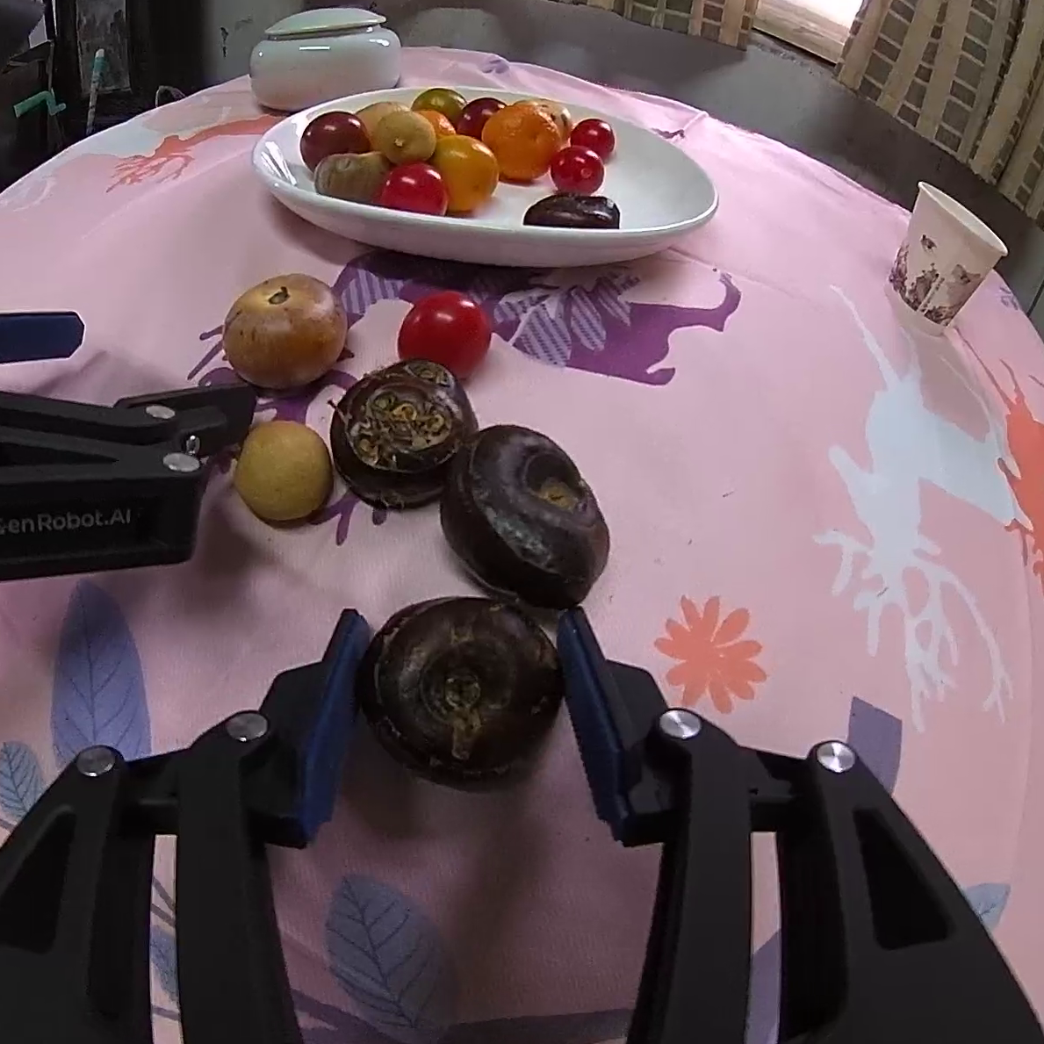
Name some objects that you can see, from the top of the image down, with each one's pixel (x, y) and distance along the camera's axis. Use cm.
white ceramic jar: [306, 58], 32.3 cm
red cherry tomato: [471, 120], 27.2 cm
red cherry tomato: [597, 135], 28.9 cm
orange tangerine: [523, 137], 24.7 cm
brown round fruit: [403, 138], 19.7 cm
red cherry tomato: [574, 169], 24.6 cm
orange tangerine: [469, 169], 21.7 cm
red cherry tomato: [417, 187], 20.3 cm
white oval plate: [661, 195], 26.7 cm
red cherry tomato: [451, 329], 16.5 cm
brown round fruit: [285, 332], 15.2 cm
small yellow-green fruit: [282, 471], 13.3 cm

